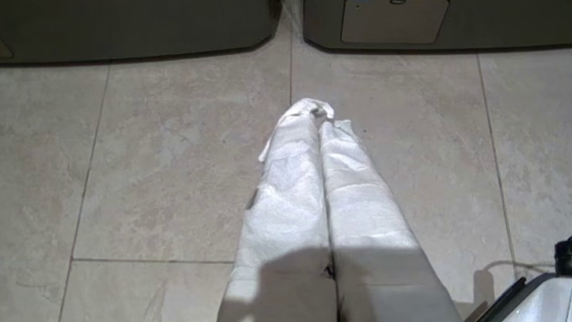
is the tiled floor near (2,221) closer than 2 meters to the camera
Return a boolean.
true
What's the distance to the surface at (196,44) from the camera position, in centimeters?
93.5 centimeters
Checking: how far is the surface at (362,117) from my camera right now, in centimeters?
90.8 centimeters
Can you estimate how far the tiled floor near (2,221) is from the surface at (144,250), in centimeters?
25.8 centimeters
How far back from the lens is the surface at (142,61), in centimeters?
97.2 centimeters
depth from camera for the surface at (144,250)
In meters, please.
0.824 meters
